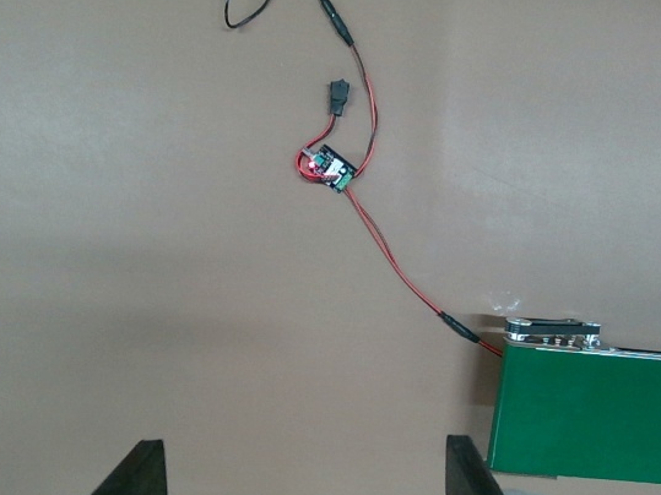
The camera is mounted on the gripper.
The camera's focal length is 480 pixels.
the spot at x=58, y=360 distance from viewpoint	0.58 m
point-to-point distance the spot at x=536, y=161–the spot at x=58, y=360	0.63 m
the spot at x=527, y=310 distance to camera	0.58 m
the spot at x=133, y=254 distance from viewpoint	0.57 m
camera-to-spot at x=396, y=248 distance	0.57 m
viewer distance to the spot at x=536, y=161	0.56 m
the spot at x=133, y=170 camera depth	0.56 m
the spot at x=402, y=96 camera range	0.56 m
